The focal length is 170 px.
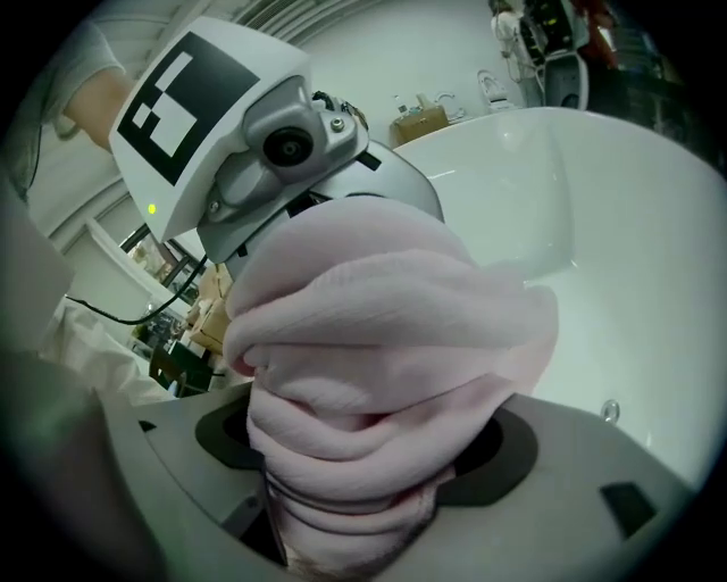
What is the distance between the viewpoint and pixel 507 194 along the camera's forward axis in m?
0.374

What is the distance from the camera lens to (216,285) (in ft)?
3.662

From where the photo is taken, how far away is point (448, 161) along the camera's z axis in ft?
1.268

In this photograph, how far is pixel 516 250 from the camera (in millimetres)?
423

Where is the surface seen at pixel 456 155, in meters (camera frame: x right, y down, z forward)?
(0.279, -0.405, 0.371)

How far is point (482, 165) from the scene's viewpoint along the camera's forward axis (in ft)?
1.181

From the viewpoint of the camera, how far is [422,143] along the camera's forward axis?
0.384 m

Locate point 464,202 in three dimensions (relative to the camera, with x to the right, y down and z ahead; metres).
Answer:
(0.315, -0.279, 0.429)

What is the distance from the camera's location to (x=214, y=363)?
4.852 ft

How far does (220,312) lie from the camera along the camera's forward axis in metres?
1.038

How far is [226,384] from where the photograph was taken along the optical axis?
1178mm

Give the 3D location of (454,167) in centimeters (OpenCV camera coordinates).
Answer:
(27.7, -37.2, 38.9)
